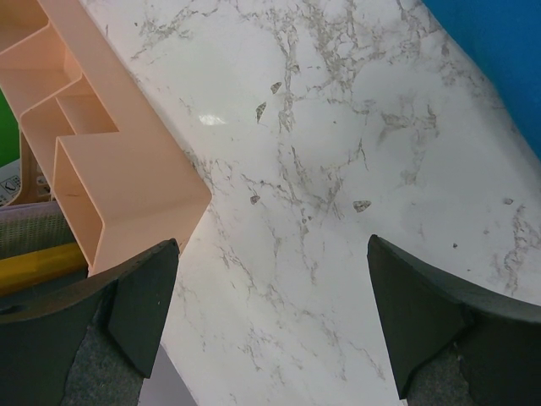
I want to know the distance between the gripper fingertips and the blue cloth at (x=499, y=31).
12.4 cm
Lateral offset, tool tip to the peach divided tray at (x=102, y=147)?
12.9 cm to the left
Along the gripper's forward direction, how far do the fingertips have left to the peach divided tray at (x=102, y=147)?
11.2 cm
